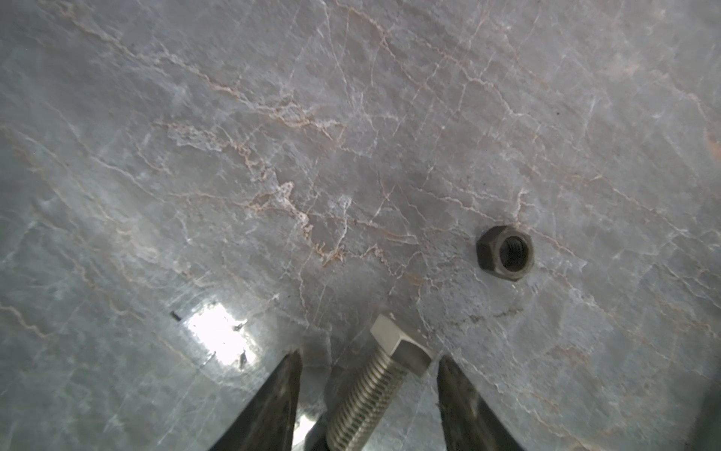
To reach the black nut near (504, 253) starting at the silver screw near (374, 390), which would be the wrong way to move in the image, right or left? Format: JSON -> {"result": "left"}
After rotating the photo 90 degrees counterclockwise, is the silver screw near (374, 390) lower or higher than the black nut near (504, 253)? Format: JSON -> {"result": "lower"}
